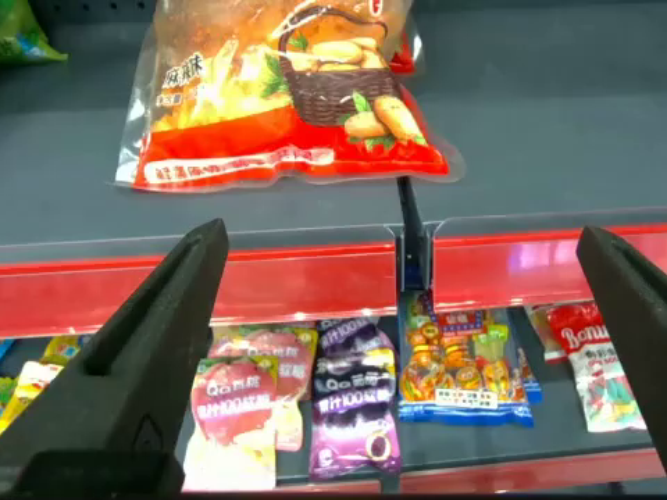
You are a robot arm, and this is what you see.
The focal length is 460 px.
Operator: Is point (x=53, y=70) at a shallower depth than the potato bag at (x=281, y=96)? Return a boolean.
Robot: false
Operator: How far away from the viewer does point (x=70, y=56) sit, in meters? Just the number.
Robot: 0.37
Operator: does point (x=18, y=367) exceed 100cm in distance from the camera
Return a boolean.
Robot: false
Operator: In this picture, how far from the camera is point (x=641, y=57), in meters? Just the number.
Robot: 0.34
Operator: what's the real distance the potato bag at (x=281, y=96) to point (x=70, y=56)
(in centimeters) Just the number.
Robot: 23
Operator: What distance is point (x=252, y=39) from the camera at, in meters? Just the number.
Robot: 0.24
